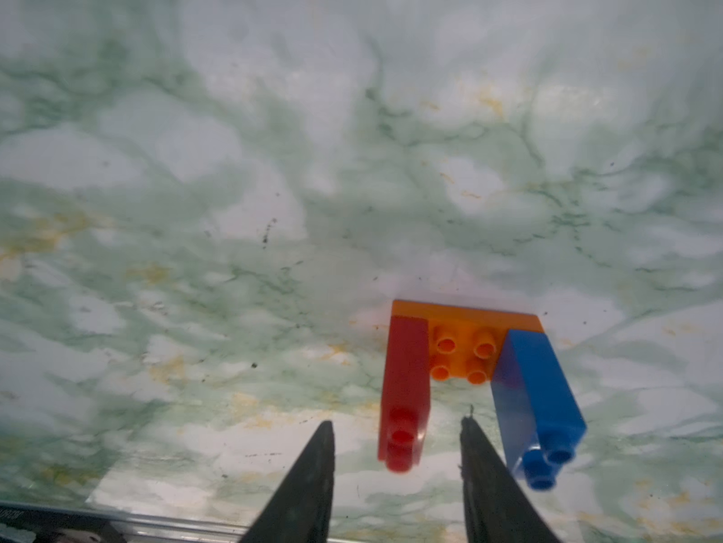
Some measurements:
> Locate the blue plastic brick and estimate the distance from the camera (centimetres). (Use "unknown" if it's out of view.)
[535, 390], 9.5 cm
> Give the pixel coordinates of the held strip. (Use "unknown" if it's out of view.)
unknown
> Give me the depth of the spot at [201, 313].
approx. 14.9 cm
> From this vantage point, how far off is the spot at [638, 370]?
approx. 13.1 cm
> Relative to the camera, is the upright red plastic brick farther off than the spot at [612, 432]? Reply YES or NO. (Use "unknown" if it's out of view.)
NO
